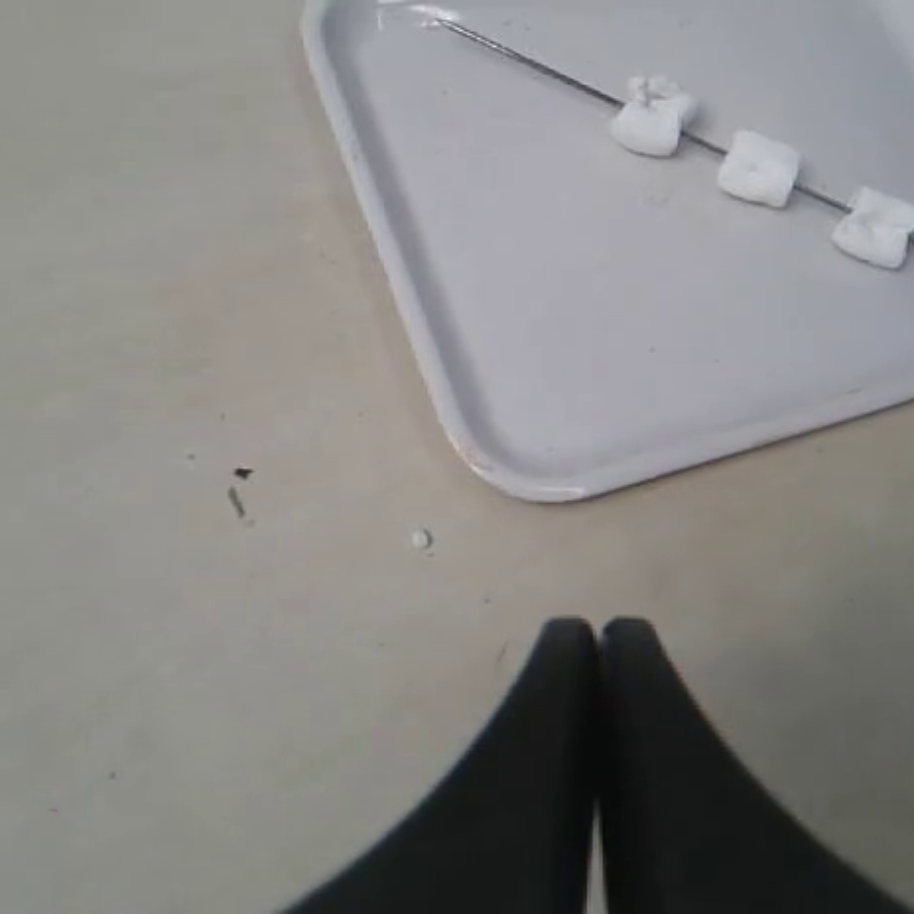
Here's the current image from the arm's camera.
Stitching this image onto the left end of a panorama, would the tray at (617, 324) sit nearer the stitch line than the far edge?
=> yes
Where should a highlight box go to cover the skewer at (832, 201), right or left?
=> right
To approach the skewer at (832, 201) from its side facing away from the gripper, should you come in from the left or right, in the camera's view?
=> right
